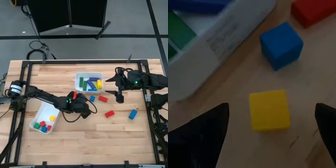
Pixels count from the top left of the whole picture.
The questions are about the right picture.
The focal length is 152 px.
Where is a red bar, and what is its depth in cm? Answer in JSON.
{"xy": [315, 11], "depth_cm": 16.1}
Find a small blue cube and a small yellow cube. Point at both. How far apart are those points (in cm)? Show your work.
Small blue cube: at (281, 45), depth ≈ 13.5 cm
Small yellow cube: at (269, 110), depth ≈ 11.7 cm
Gap across the image ≈ 5.6 cm
Depth gap = 13.5 - 11.7 = 1.8 cm
Straight-line distance = √(gap across the image² + depth gap²) = √(5.6² + 1.8²) = 5.9 cm
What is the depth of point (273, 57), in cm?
13.6
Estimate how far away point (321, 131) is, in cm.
10.0
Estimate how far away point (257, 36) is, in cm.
17.6
